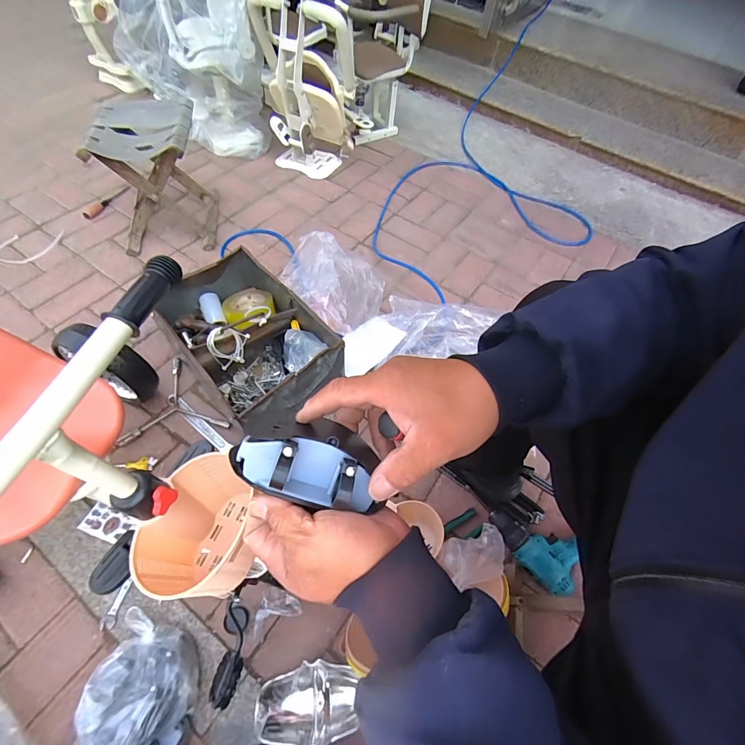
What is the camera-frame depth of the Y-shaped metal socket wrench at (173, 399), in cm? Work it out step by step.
Edge pixels: (116, 444), (229, 444)
Physical size across the line of sight: about 26.3 cm
Size in pixels = 229 - 116 = 113 px
Focal length: about 380 px
Depth = focal length * physical size / size in pixels = 380 * 26.3 / 113 = 88.4 cm
